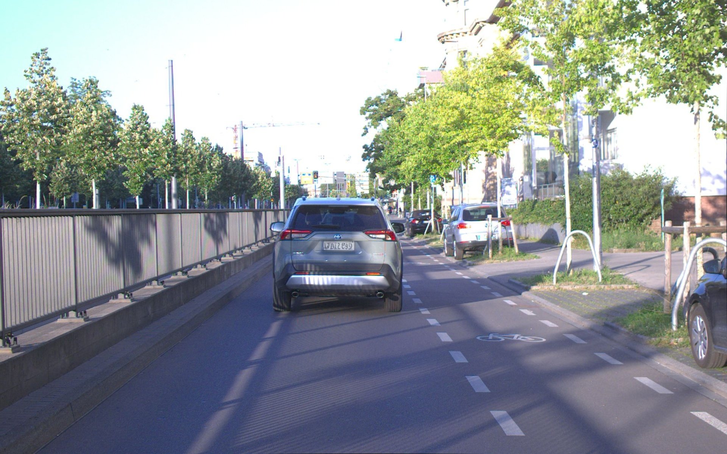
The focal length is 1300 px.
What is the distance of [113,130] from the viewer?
48.7 m

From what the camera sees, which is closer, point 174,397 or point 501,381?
point 174,397

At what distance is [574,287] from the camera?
2329 centimetres

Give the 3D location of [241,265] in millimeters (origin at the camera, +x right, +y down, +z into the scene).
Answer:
(-2287, 809, 24717)

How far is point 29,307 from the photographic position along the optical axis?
9.78 meters

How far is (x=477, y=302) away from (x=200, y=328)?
655 cm

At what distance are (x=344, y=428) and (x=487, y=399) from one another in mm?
1831

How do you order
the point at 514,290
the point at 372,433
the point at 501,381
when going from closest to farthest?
the point at 372,433 < the point at 501,381 < the point at 514,290

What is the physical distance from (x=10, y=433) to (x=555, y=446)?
3.40m

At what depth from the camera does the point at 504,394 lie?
415 inches

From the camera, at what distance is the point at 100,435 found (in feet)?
28.2

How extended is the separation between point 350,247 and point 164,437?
903 centimetres

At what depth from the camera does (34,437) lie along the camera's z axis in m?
7.76

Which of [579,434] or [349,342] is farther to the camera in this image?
[349,342]

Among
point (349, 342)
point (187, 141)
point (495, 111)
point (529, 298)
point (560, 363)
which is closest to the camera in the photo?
point (560, 363)

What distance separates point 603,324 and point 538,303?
177 inches

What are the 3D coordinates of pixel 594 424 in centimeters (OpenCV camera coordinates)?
(167, 143, 925)

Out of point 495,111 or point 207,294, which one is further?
point 495,111

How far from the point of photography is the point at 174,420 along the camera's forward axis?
9.24 metres

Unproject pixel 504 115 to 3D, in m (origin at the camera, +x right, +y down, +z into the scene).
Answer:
(3.85, -2.85, 34.90)

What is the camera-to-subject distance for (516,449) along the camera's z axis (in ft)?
26.9

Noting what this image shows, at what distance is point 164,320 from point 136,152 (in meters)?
35.1

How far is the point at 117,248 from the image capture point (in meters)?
13.4
